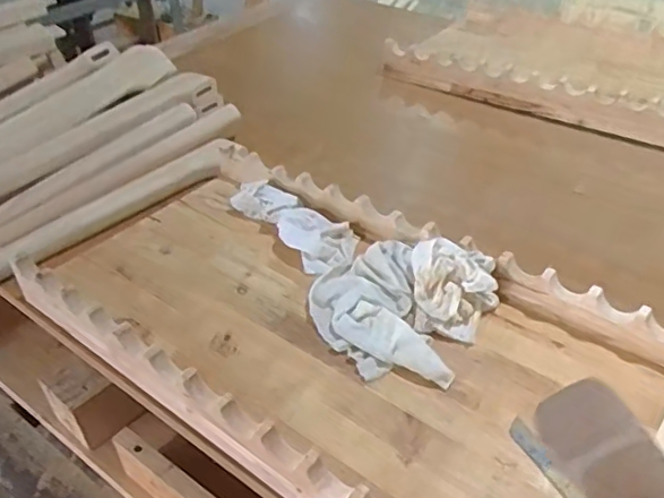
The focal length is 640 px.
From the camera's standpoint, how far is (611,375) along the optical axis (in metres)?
0.627

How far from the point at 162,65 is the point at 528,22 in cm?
81.9

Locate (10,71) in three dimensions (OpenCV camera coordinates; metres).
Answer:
(-0.468, -0.258, 0.936)

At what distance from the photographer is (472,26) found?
1.409m

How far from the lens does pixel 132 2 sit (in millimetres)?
2535

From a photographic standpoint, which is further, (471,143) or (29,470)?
(471,143)

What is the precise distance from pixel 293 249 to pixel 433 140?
0.448 meters

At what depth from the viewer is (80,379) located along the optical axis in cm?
77.3

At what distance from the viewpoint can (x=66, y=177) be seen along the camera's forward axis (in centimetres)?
85.2

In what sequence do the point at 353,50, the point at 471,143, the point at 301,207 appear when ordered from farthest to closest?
the point at 353,50 > the point at 471,143 > the point at 301,207

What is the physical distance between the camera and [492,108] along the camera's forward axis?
3.838ft

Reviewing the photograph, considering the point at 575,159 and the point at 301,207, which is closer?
the point at 301,207

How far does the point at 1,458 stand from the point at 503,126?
3.003 ft

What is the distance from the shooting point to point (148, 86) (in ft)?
3.294

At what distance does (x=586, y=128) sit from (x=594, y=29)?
338 mm

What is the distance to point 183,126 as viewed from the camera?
1.003 metres

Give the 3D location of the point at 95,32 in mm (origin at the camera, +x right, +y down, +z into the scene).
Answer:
(-912, -836, 2475)

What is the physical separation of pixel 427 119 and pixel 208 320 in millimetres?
638

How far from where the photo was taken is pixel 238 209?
87.8cm

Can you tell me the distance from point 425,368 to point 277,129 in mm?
617

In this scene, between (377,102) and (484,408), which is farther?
(377,102)

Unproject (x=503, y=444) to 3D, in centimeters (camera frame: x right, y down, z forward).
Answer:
(15.5, 17.6, 57.6)

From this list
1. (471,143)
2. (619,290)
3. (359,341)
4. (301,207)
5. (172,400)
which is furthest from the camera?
(471,143)
